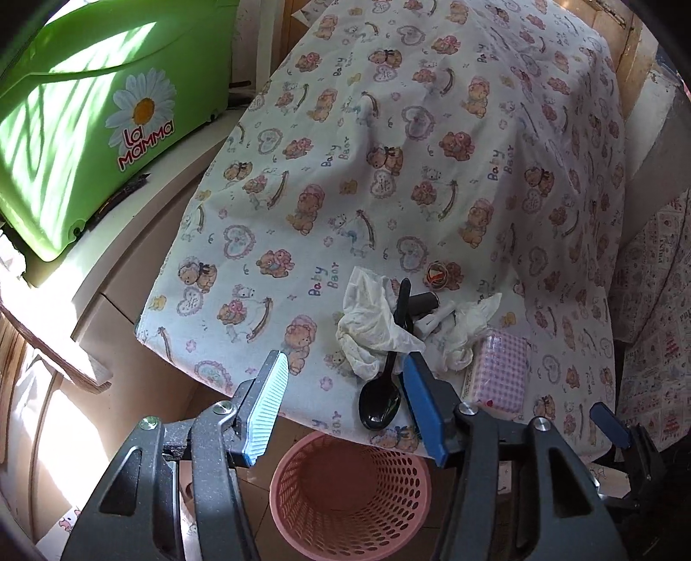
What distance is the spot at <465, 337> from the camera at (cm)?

19.1 cm.

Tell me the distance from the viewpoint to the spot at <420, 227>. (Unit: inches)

9.8 in.

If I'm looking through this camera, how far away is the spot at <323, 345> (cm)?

20.0 cm.

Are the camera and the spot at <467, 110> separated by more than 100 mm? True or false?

True.

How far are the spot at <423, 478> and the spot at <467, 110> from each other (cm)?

48.2 cm.

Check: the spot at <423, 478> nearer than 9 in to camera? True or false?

False.

